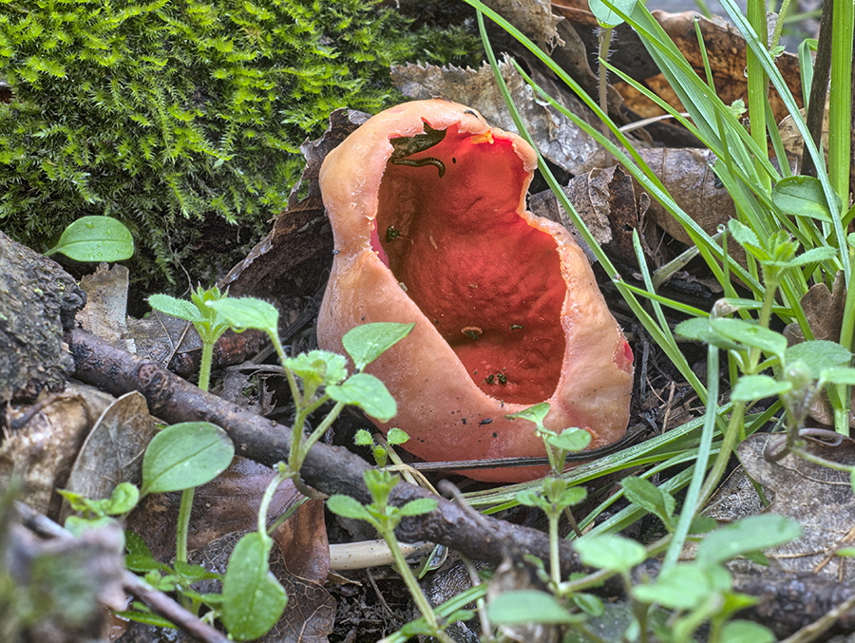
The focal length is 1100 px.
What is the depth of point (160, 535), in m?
0.12
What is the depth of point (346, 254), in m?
0.13
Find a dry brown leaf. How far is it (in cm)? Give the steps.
Pixel: (496, 111)
Edges: (393, 66), (604, 155)
Apparent span = √((604 - 393)² + (155 - 66)²) = 229 px
Physical span ≈ 3.3 cm
Depth = focal length × physical span / apparent span = 1100 × 3.3 / 229 = 15.9 cm
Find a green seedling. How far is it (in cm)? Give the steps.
Pixel: (216, 455)
Edges: (159, 623), (358, 327)
Apparent span = √((358 - 159)² + (623 - 327)²) = 357 px
Physical span ≈ 3.4 cm
Depth = focal length × physical span / apparent span = 1100 × 3.4 / 357 = 10.5 cm
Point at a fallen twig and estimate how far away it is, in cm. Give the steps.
Pixel: (317, 463)
Edges: (70, 345), (579, 569)
Apparent span = √((579 - 70)² + (569 - 345)²) = 556 px
Physical span ≈ 5.8 cm
Depth = focal length × physical span / apparent span = 1100 × 5.8 / 556 = 11.5 cm
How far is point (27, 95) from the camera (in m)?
0.13
